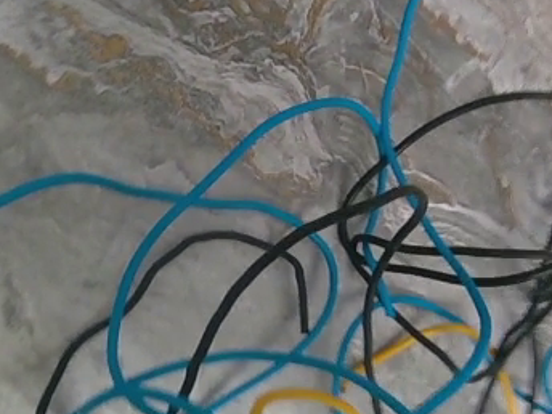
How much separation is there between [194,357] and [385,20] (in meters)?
0.09

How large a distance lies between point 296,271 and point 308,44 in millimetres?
49

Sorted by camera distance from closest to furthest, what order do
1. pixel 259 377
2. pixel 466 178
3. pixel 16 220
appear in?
pixel 16 220
pixel 259 377
pixel 466 178

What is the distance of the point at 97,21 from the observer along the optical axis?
0.388 feet

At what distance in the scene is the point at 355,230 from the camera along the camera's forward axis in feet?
0.48

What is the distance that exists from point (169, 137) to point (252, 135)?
0.060 feet

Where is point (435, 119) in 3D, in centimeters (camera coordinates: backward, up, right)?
(-15.5, 2.1, 3.8)

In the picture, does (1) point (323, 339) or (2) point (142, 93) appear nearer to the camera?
(2) point (142, 93)

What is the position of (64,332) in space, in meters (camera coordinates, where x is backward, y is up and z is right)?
(-0.118, -0.024, -0.041)

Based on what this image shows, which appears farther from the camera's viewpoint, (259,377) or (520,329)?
(520,329)

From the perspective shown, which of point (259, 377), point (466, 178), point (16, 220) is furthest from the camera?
point (466, 178)

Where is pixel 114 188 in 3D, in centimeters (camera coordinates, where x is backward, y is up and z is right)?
(-12.1, 0.4, -3.1)

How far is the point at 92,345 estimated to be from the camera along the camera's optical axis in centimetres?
12.0

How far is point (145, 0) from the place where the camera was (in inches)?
4.81

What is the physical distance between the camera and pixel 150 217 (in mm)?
124

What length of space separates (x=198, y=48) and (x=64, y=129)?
3.1cm

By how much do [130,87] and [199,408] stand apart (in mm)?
67

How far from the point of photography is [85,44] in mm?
117

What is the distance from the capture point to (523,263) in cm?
17.0

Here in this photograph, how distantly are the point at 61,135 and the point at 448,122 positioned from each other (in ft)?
0.30

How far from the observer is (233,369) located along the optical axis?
0.13m

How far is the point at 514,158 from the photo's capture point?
0.546 feet

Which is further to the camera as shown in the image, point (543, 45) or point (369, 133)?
point (543, 45)
